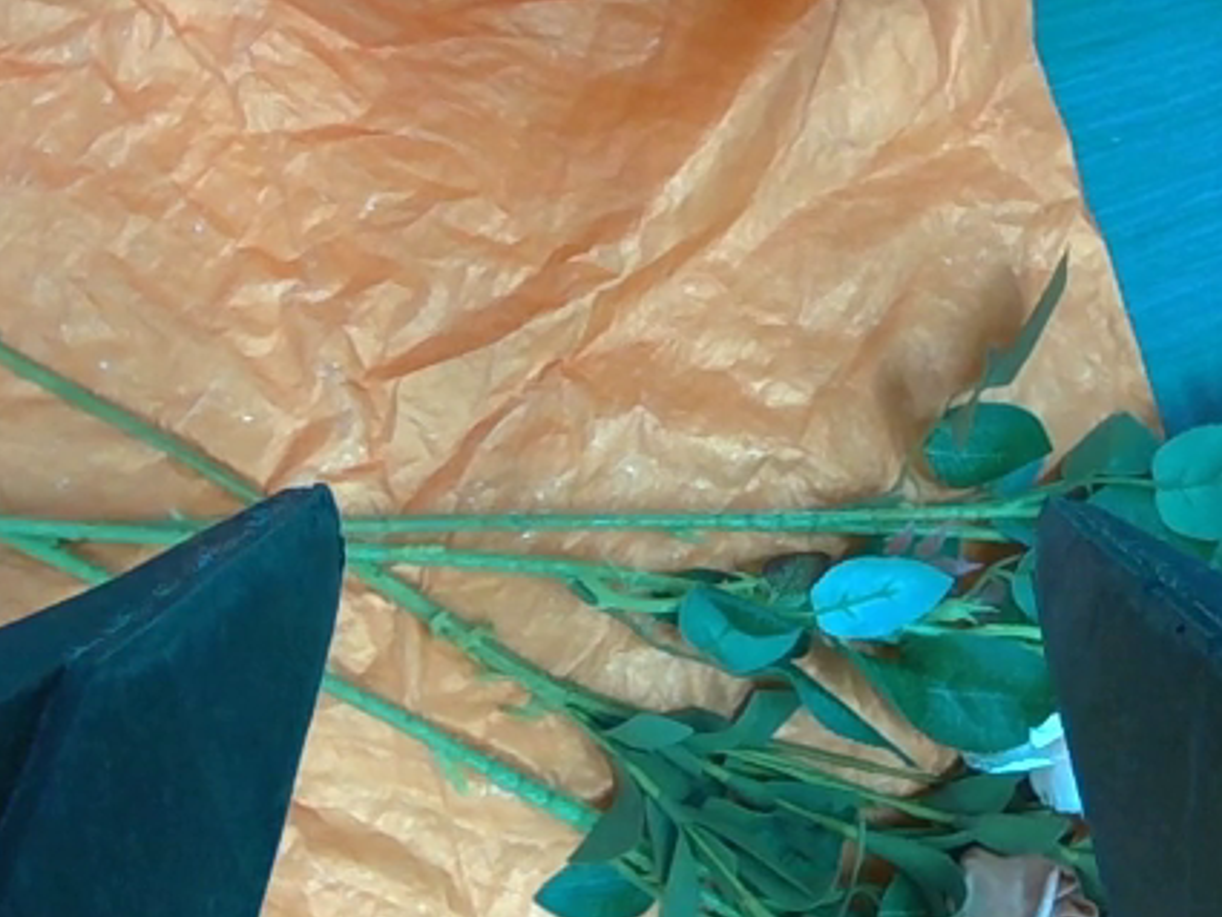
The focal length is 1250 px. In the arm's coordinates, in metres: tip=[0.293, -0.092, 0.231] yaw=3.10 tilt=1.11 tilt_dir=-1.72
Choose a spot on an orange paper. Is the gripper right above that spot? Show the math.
Orange paper: pixel (30, 35)
Where the gripper would land: (524, 594)
Error right in the image ≈ -0.144 m
Error up in the image ≈ 0.152 m
Image right, in the arm's axes = (cos(yaw), sin(yaw)) = (cos(3.10), sin(3.10)) = (-0.999, 0.042)
Image up, in the arm's axes = (-sin(yaw), cos(yaw)) = (-0.042, -0.999)
Move = error right × image right + error up × image up = -0.144 × (-0.999, 0.042) + 0.152 × (-0.042, -0.999) = (0.137, -0.158) m
Target = tip + move = (0.293, -0.092) + (0.137, -0.158) = (0.430, -0.250) m
Distance to move = √(0.137² + (-0.158)²) = 0.209 m
Lined up (within 0.02 m)? 0.209 ≥ 0.02, so no
